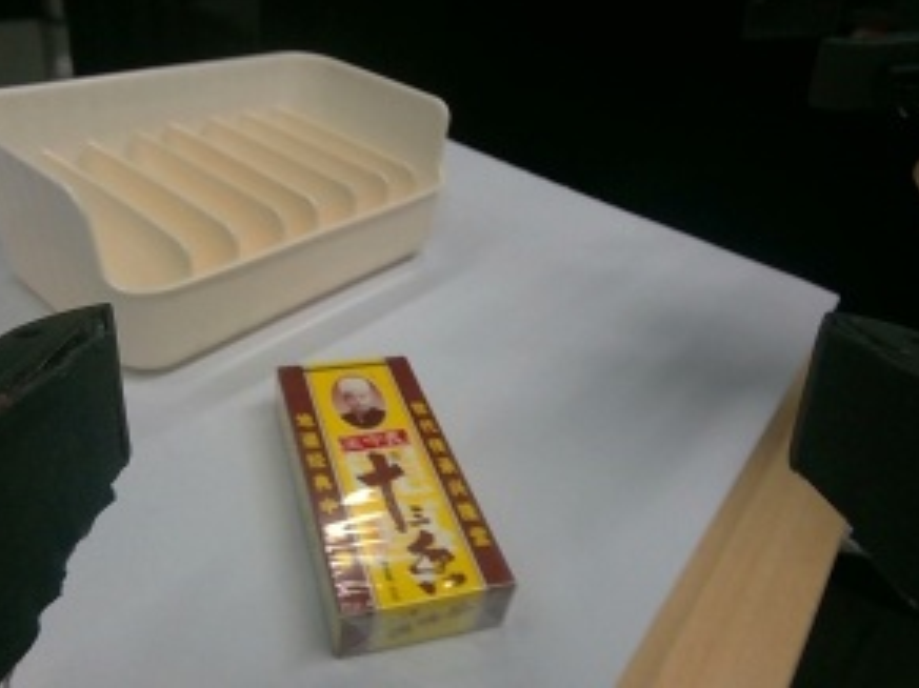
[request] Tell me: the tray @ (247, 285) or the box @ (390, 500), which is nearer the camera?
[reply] the box
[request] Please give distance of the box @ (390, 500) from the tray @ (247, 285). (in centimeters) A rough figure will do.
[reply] ~13 centimeters
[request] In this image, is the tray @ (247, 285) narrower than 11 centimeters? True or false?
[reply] false
